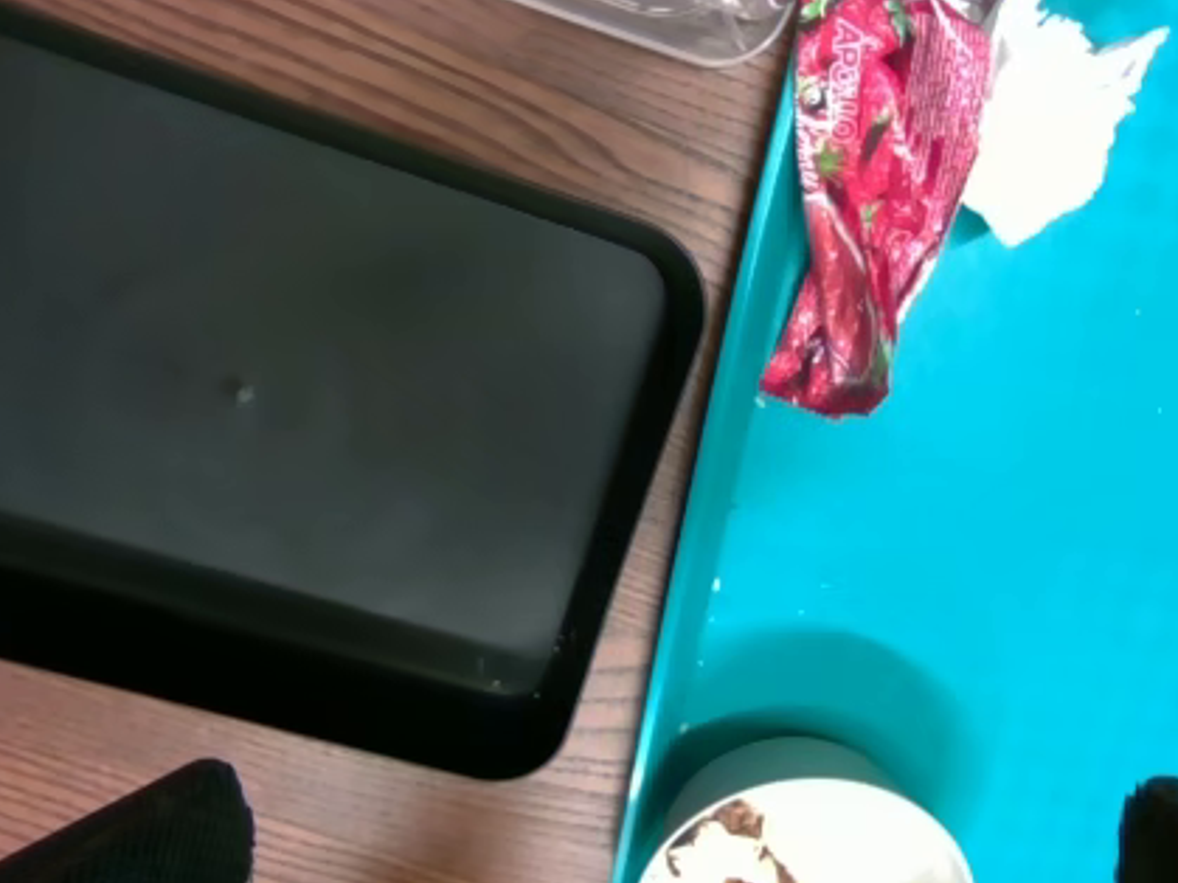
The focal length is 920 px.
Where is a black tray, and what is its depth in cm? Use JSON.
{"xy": [240, 372], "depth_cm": 29.7}
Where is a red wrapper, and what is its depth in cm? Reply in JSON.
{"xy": [895, 52], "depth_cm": 25.3}
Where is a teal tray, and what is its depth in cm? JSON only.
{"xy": [1140, 561], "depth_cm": 33.5}
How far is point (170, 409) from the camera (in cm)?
29.9
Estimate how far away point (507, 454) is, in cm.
31.0
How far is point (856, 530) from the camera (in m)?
0.324
